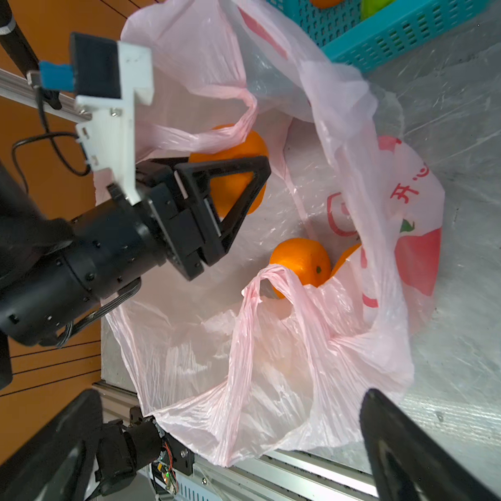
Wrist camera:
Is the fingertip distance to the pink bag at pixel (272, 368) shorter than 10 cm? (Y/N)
N
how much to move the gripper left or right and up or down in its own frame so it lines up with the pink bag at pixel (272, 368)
3.6 cm right; 10.0 cm down
